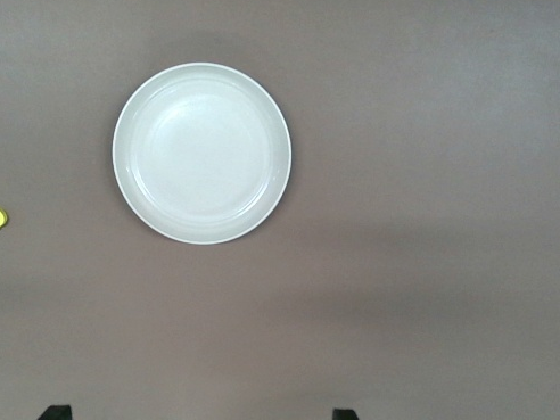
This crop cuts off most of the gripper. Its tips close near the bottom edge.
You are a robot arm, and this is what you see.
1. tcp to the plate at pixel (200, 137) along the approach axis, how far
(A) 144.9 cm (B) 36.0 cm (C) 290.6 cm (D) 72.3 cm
B
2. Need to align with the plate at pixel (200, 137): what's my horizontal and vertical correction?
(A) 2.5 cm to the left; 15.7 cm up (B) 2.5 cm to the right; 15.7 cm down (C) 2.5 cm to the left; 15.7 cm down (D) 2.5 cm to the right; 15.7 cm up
A
